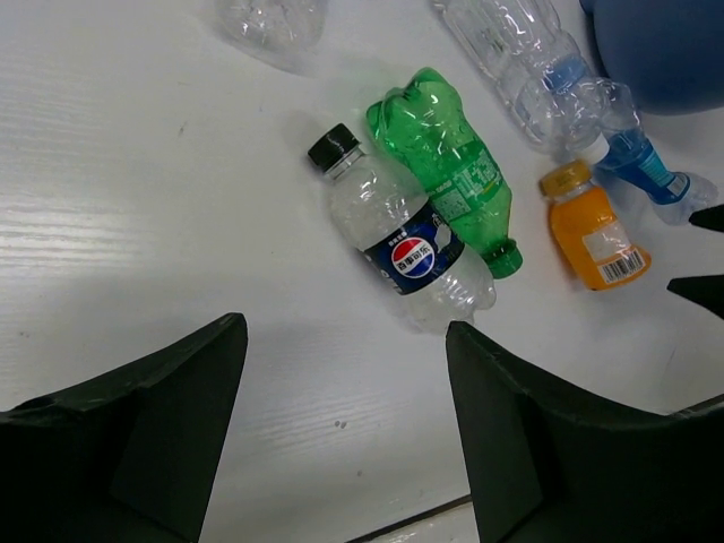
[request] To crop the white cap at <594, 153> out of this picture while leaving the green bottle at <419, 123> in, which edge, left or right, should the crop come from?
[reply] right
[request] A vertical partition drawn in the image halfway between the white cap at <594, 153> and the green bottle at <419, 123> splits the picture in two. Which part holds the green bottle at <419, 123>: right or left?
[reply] left
